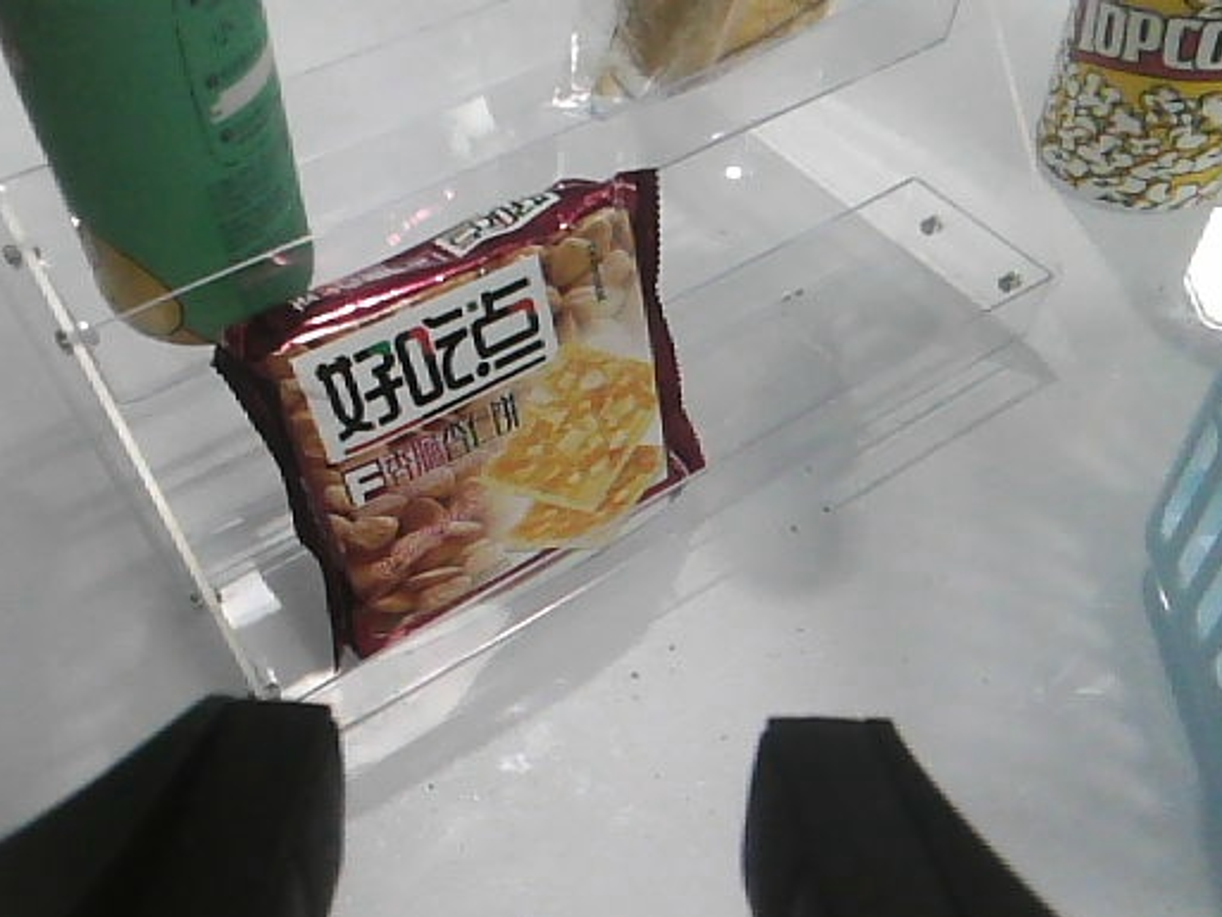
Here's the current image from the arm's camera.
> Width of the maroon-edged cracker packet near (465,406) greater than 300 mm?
No.
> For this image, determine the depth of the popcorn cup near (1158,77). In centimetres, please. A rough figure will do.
49
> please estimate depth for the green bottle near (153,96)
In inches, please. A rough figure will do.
11
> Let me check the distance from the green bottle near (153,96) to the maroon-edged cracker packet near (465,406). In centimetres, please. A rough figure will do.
12
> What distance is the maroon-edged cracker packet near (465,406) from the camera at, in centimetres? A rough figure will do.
35
